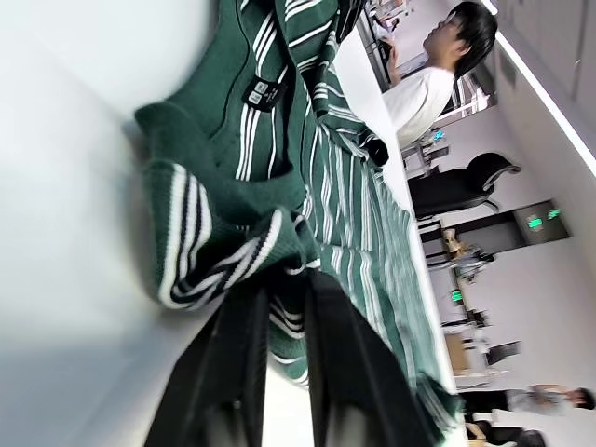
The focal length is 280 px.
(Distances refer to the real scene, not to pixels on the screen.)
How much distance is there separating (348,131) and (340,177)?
0.256 feet

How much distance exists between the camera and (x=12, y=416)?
5.9 cm

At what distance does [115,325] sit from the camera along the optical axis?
0.260 ft

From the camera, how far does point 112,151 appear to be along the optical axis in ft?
0.29

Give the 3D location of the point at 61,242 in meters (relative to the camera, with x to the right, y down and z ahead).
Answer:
(-0.062, 0.000, 0.075)

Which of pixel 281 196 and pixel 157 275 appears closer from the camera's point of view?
pixel 157 275

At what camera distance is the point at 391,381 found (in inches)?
2.38

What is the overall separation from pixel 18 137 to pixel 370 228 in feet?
0.81

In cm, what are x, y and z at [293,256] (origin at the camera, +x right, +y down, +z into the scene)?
(-0.1, 0.4, 8.5)

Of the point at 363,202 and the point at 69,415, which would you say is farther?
the point at 363,202

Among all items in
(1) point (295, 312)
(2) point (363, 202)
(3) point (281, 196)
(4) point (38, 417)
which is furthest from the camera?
(2) point (363, 202)

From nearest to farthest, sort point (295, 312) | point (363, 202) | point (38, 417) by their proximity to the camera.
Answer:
1. point (38, 417)
2. point (295, 312)
3. point (363, 202)

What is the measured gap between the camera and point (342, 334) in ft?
0.22

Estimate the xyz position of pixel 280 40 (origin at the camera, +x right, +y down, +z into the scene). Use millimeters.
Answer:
(-9, -122, 170)

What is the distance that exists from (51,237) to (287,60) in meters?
0.16

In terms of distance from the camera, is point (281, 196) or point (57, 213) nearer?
point (57, 213)

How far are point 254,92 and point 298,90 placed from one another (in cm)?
4.5

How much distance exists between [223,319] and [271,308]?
0.071 feet

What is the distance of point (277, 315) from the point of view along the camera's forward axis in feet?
0.31

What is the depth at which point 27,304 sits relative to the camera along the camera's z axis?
0.07 meters

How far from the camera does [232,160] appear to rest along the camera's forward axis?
0.392 feet

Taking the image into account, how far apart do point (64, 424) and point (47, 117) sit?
8.1 cm

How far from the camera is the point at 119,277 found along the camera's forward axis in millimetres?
82
